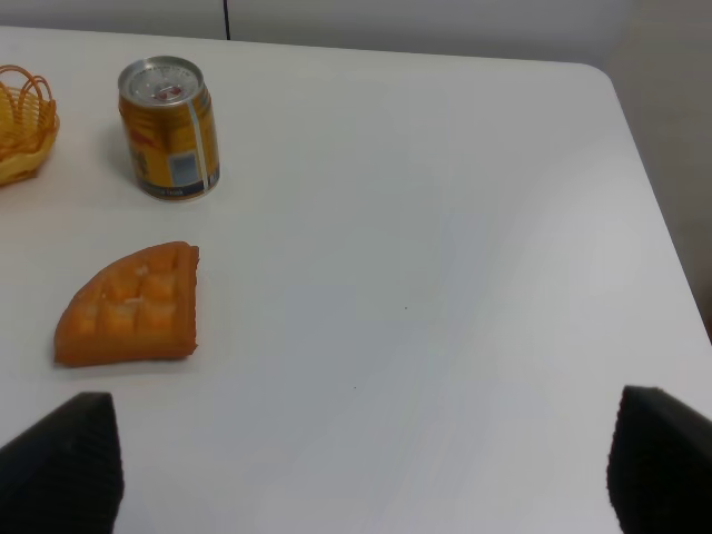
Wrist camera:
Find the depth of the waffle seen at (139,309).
roughly 42.2cm
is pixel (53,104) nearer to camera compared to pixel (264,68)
yep
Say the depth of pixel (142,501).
roughly 38.0cm
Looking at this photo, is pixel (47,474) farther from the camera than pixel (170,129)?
nope
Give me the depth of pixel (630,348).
roughly 46.1cm
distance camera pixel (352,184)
roughly 55.0cm
